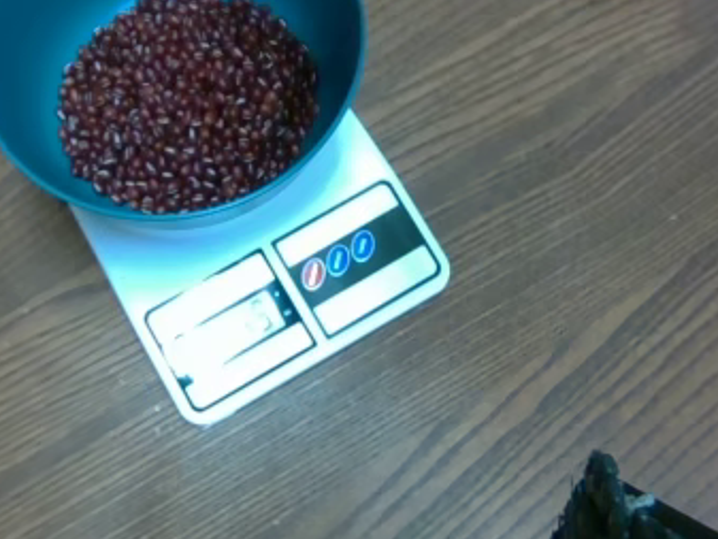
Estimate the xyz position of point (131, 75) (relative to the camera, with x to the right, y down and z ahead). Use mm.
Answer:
(-112, -95, 326)

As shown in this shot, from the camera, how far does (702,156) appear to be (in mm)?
402

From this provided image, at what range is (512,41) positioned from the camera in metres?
0.41

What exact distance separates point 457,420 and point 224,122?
7.21 inches

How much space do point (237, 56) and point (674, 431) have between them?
0.914ft

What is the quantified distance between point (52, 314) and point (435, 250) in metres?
0.20

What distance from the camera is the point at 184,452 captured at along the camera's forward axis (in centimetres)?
33.3

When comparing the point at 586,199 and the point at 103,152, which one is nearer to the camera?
the point at 103,152

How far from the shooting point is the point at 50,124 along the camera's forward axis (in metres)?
0.31

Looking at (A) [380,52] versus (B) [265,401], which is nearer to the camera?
(B) [265,401]

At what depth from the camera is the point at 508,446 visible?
352 millimetres

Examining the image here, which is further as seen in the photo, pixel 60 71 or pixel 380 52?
pixel 380 52

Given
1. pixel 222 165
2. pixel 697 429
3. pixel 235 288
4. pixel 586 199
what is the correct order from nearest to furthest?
pixel 222 165
pixel 235 288
pixel 697 429
pixel 586 199

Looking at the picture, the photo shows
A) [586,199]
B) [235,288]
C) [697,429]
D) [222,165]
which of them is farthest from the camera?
[586,199]

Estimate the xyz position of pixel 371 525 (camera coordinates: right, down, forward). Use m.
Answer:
(0.005, 0.122, 0.335)

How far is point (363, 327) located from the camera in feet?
1.13

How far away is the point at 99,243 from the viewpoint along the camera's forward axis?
1.102 feet

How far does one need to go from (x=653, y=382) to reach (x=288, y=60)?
23.9 cm

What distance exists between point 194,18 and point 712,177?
0.934 feet

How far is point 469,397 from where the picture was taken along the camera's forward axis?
0.36 meters

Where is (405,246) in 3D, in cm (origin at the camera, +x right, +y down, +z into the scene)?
(2.2, -1.2, 35.4)

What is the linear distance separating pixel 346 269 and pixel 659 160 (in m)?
0.18

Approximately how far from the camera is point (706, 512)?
354mm
